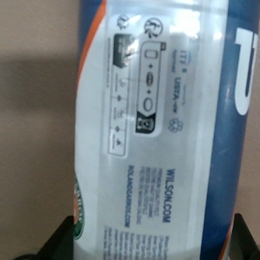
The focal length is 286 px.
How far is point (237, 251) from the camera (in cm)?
12.6
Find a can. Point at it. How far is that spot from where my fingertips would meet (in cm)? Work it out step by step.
Where the fingertips would meet: at (154, 223), depth ≈ 16.4 cm
Can: at (165, 126), depth ≈ 9.3 cm
Ahead = object depth - fingertip depth = 9.3 - 16.4 = -7.1 cm
Right of the fingertips ≈ 0.8 cm
Down from the fingertips ≈ -5.8 cm
Straight-line distance = sqrt(ahead^2 + right^2 + down^2) = sqrt((-7.1)^2 + 0.8^2 + (-5.8)^2) = 9.2 cm
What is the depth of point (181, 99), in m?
0.09
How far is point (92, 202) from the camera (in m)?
0.11
